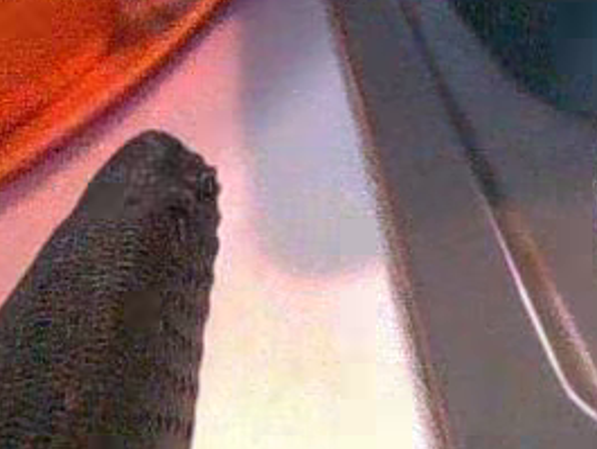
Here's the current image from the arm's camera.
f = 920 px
Give the depth of point <140, 109> relative to the camera. Somewhere near 30.3 centimetres.
What distance separates point <170, 152> from point <352, 34>? Close to 17.7 centimetres.
quick q: point <352, 34> farther from cam than point <57, 125>? (Y/N) N
Estimate depth: point <179, 39>. The camera is 31.3 centimetres from point <179, 39>.
Kindly provide the distance between point <332, 357> and point <323, 131>. Close to 7.9 centimetres.
how far away is point <332, 357> from the camera in this shot 17.1 centimetres.
Checking: how far is point <140, 109> from point <179, 39>? Best guess: 2.9 centimetres.
